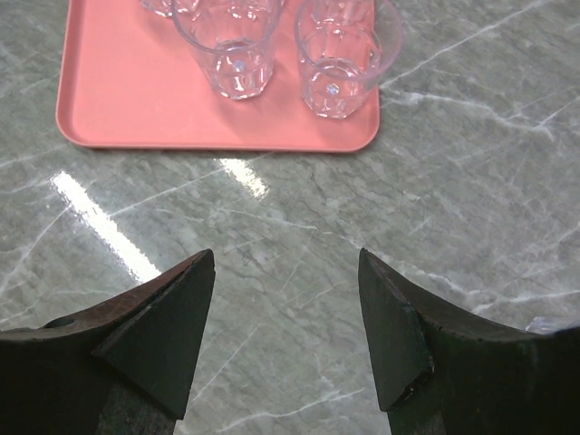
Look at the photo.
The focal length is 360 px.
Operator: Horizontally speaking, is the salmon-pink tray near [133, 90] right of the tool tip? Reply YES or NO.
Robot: NO.
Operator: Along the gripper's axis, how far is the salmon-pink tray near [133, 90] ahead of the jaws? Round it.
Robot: 24 centimetres.
